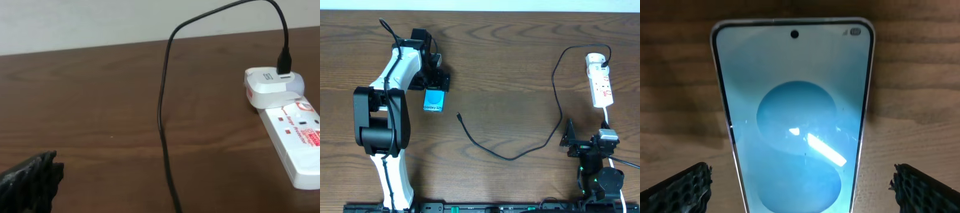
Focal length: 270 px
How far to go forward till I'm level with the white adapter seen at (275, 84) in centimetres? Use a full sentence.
Looking down the gripper's axis, the fingertips are behind the white adapter seen at (275, 84) by 22.6 cm.
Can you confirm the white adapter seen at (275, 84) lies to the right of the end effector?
yes
